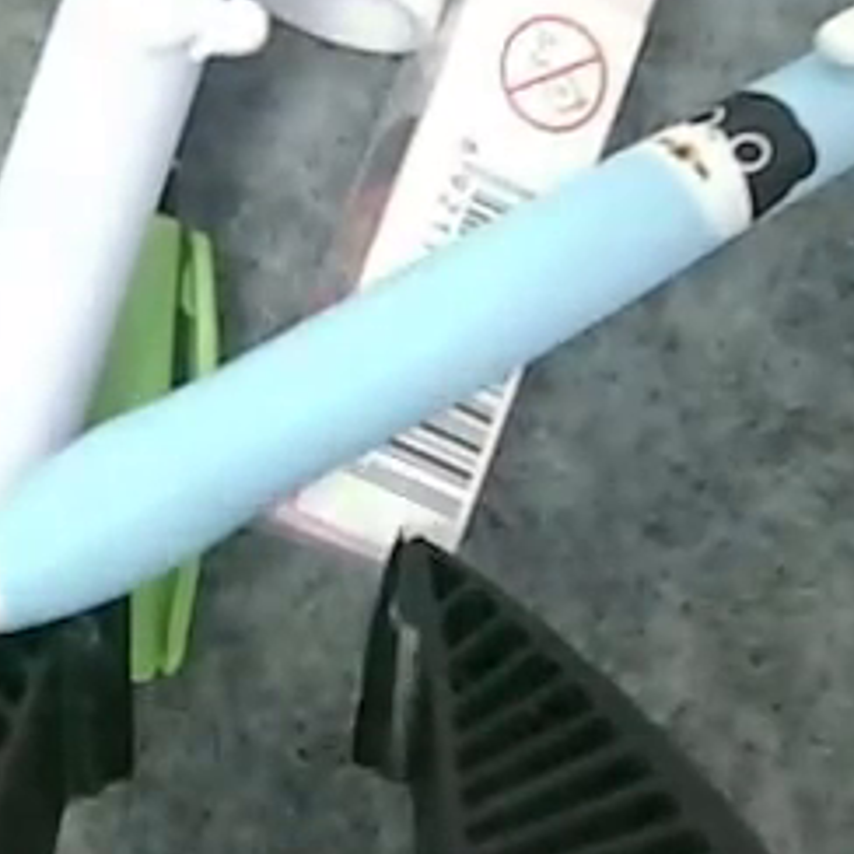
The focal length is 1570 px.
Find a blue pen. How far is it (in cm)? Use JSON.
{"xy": [575, 257], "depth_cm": 11.9}
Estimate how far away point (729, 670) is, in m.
0.142
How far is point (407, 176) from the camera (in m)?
0.126
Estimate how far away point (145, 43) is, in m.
0.118
